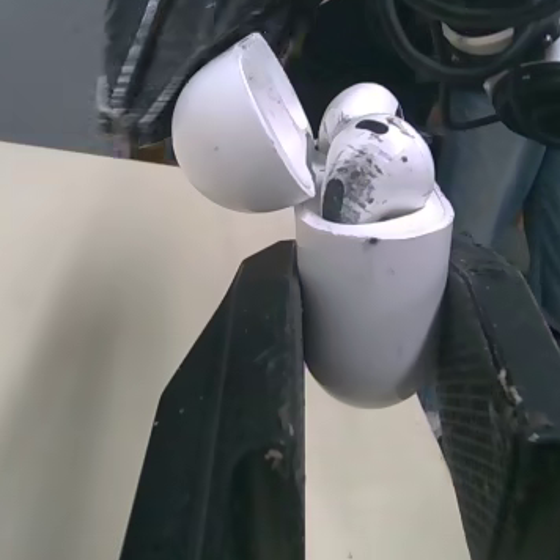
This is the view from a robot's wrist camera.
Find the depth of the white earbud at x=379, y=162.
[A] 13.2 centimeters [B] 7.4 centimeters

[B]

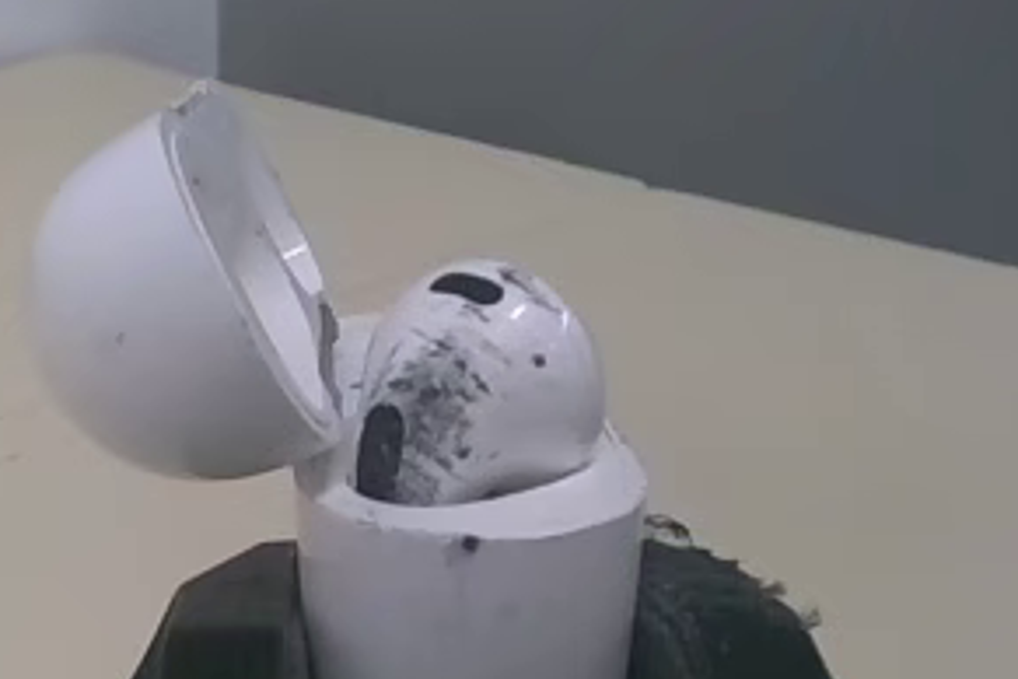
Find the depth of the earbud.
[A] 7.3 centimeters [B] 11.0 centimeters [C] 16.4 centimeters

[A]

